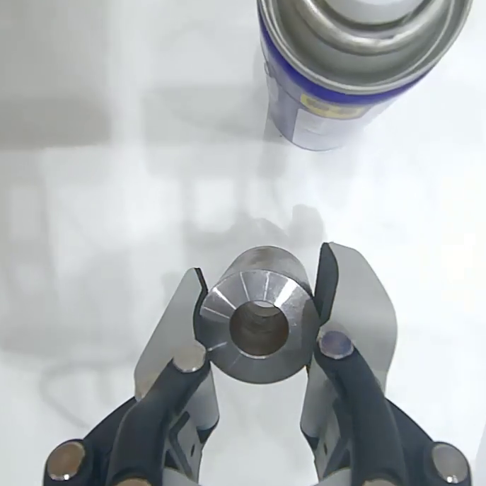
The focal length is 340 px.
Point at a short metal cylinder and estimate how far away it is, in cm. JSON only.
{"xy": [258, 328], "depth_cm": 9.9}
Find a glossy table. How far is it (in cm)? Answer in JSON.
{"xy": [64, 180], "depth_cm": 17.0}
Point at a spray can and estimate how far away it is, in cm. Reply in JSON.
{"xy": [361, 18], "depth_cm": 6.1}
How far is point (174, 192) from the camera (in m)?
0.17
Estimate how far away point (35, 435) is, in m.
0.20
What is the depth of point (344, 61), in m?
0.07
